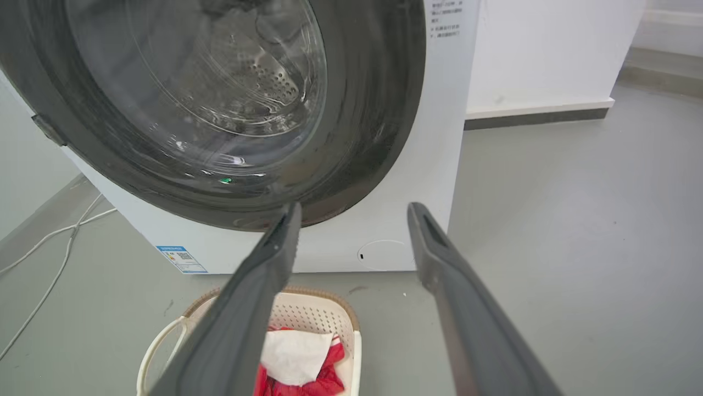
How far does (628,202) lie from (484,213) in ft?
1.151

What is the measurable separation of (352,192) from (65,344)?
2.648ft

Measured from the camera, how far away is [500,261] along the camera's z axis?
0.592 metres

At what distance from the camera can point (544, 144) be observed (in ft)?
2.801

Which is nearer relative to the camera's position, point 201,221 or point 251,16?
point 251,16

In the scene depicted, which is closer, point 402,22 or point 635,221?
point 402,22

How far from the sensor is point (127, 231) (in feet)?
2.926

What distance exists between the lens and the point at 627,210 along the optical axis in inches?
24.67

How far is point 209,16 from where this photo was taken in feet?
1.070

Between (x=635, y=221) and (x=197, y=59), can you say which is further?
(x=635, y=221)

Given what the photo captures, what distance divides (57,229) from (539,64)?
174.9 centimetres

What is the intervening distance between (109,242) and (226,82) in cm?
84.0

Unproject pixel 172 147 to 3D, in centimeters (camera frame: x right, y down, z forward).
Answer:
(-26.2, -7.1, 39.9)

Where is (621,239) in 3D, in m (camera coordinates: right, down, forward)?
(0.610, 0.101, 0.577)

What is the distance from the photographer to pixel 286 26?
322 mm

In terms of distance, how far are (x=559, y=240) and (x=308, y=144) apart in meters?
0.611

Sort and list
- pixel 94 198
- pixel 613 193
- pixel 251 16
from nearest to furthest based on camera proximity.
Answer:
1. pixel 251 16
2. pixel 613 193
3. pixel 94 198

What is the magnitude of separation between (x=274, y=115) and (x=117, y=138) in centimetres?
22.0

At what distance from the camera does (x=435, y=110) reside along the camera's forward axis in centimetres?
32.9

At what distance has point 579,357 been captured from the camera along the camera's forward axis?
17.26 inches

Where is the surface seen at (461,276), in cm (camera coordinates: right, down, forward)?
(3.3, 2.4, 7.9)

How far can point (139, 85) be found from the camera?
14.40 inches

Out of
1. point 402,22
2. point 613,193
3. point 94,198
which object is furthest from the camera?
point 94,198
